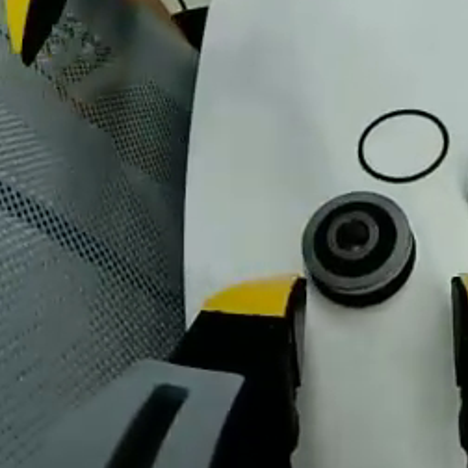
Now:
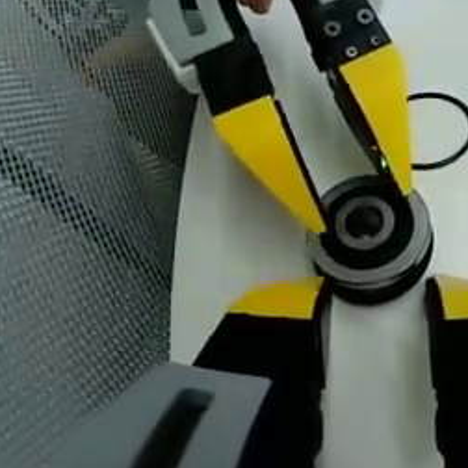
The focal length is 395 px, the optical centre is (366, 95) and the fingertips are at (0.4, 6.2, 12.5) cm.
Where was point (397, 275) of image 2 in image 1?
[384, 280]
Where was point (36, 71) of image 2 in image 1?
[37, 115]
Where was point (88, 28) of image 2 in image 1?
[74, 58]
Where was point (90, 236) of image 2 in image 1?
[104, 266]
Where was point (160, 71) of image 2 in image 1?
[151, 101]
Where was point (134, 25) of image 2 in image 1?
[117, 51]
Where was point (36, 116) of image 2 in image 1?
[40, 157]
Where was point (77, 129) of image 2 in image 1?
[79, 165]
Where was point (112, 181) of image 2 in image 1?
[119, 212]
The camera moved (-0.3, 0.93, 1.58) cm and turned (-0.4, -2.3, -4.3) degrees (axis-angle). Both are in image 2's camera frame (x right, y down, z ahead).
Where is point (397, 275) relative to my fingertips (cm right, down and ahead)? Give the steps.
In image 1: (384, 280)
Lens distortion: too large to triangulate
Depth by eye ≈ 11.2 cm
Right of the camera ≈ 1.0 cm
Down from the camera ≈ 5.5 cm
Offset = (right, down, depth) - fingertips = (1.0, 5.5, 11.2) - (0.4, 6.2, 12.5) = (0.6, -0.7, -1.3) cm
Between the fingers? yes
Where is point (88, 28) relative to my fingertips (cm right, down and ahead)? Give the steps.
In image 1: (74, 58)
Lens distortion: too large to triangulate
Depth by eye ≈ 19.1 cm
Right of the camera ≈ -16.6 cm
Down from the camera ≈ -4.0 cm
Offset = (right, down, depth) - fingertips = (-16.6, -4.0, 19.1) - (0.4, 6.2, 12.5) = (-17.0, -10.2, 6.6) cm
Between the fingers? no
